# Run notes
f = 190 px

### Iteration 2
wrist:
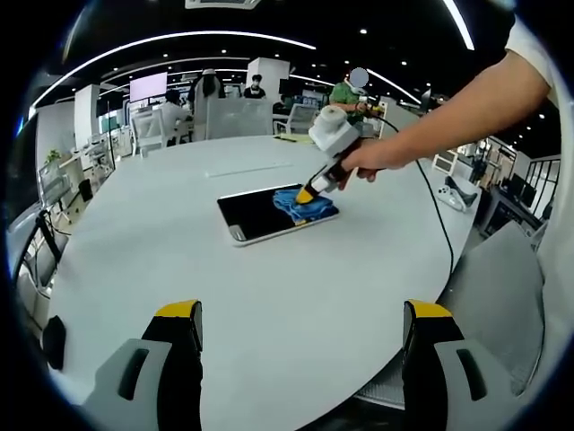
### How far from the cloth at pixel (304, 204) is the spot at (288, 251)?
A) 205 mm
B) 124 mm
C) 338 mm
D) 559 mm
B

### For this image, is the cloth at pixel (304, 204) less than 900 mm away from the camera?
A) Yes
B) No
A


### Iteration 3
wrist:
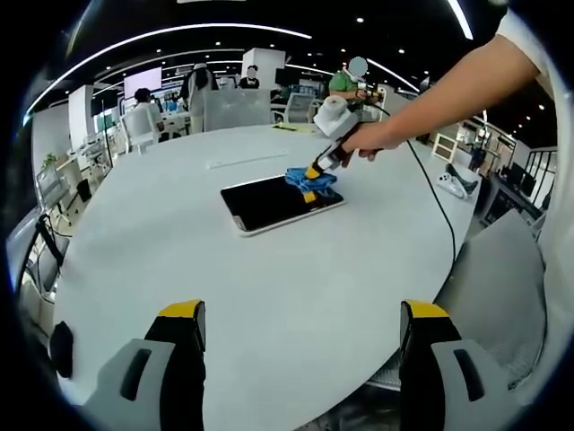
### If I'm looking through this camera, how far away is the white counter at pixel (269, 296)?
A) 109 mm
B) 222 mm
B

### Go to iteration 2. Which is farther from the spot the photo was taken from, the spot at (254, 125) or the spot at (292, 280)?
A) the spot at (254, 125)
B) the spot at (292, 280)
A

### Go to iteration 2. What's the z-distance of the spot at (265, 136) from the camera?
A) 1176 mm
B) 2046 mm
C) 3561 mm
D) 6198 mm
A

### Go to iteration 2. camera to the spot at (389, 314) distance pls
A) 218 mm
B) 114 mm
A

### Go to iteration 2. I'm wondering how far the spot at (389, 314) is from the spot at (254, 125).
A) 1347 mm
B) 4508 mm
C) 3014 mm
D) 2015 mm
A

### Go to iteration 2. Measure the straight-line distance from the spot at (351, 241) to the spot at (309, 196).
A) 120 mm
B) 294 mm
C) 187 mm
A

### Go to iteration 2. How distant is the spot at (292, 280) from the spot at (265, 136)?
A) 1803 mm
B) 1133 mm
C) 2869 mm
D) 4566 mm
B

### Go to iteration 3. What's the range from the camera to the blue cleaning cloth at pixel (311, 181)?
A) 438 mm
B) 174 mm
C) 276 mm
A

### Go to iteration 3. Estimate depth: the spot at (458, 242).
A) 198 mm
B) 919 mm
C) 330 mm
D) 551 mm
C

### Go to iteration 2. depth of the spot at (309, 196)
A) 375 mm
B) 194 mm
A

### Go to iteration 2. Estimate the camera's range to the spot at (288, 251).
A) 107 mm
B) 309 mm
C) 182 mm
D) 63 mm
B

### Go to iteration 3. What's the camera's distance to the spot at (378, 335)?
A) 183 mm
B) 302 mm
A

